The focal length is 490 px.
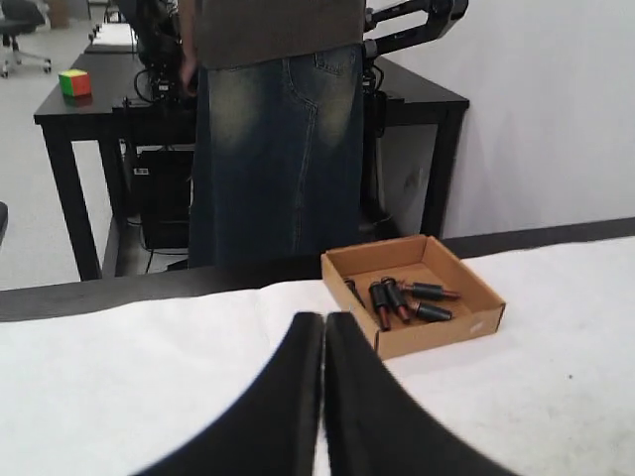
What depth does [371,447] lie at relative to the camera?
64mm

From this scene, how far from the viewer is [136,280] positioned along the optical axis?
1.975 ft

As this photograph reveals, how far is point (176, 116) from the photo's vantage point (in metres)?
1.278

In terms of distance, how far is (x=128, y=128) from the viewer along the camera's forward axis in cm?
125.9

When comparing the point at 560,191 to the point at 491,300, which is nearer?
the point at 491,300

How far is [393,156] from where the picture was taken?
200.5 centimetres

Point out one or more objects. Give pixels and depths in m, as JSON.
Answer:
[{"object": "box", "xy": [479, 324], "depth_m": 0.517}]

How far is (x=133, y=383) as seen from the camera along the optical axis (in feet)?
1.504

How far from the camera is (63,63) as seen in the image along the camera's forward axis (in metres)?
3.856

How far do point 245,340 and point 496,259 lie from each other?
14.41 inches

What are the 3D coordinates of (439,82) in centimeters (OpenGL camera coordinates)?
(40.6, 45.0, -165.4)

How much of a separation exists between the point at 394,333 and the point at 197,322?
21.3 cm

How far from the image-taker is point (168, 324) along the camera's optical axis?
1.745 feet

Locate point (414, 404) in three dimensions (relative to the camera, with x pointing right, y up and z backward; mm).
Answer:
(15, -30, -78)

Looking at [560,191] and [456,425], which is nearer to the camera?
[456,425]

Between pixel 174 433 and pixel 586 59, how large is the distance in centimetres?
106.7

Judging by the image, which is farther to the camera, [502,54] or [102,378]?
[502,54]

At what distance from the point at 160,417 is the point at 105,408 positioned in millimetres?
50
